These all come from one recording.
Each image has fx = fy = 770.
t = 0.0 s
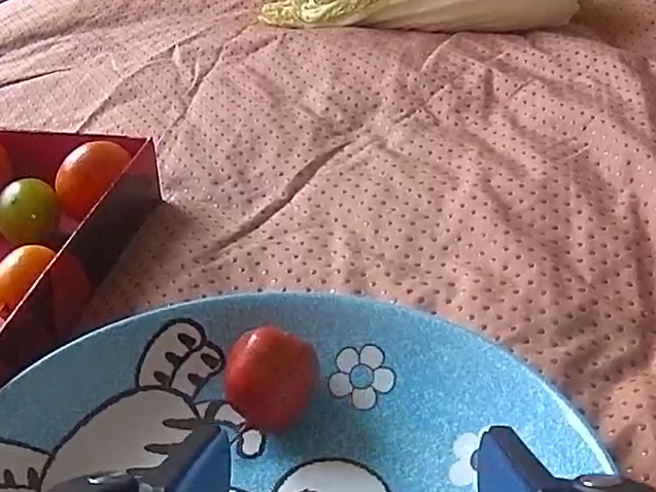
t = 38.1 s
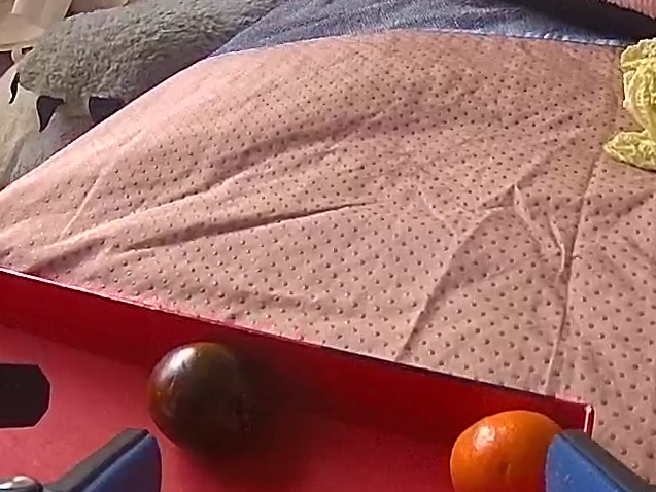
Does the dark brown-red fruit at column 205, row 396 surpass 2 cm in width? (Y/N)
Y

